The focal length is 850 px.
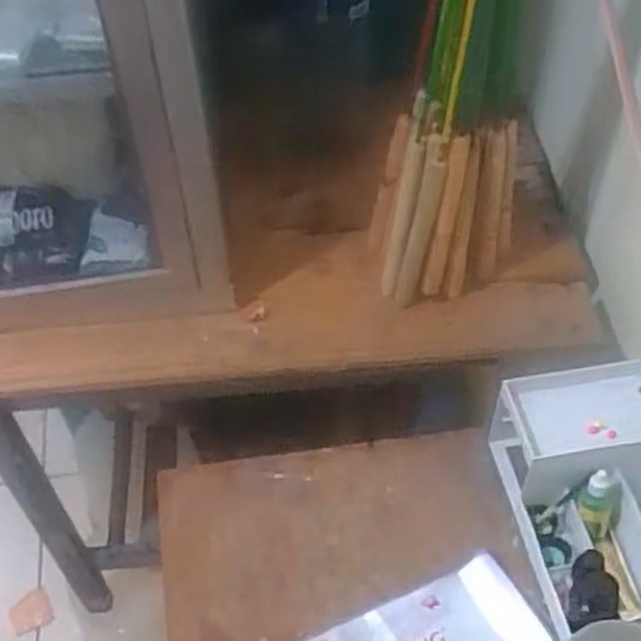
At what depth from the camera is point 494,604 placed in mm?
733

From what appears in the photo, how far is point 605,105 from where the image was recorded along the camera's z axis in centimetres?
104.0

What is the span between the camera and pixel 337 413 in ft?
3.972

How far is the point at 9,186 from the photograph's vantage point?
0.846 m

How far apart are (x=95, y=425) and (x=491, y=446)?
2.977 ft

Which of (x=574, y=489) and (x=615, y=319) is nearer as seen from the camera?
(x=574, y=489)

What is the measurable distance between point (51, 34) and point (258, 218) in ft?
1.161

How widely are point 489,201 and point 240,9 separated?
360 millimetres

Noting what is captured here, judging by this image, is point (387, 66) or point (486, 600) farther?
point (387, 66)

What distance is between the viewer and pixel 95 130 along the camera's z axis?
760 millimetres

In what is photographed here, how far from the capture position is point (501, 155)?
0.801 metres

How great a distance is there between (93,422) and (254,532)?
0.837 metres

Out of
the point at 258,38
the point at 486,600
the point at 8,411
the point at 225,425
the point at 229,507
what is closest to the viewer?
the point at 486,600

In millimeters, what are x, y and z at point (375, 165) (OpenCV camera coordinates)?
(62, -173, 997)

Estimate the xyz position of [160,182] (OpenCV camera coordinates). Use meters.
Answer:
(-0.146, -0.123, 0.793)

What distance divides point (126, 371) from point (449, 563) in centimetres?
36.3

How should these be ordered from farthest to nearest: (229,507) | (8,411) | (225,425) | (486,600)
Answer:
(225,425) → (8,411) → (229,507) → (486,600)

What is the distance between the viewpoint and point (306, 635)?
72.4cm

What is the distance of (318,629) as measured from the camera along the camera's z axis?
28.63 inches

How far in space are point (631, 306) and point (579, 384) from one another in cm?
18.3

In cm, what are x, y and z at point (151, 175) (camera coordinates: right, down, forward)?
(-15.3, -12.9, 78.9)

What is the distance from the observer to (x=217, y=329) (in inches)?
33.74

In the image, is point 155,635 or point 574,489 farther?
point 155,635
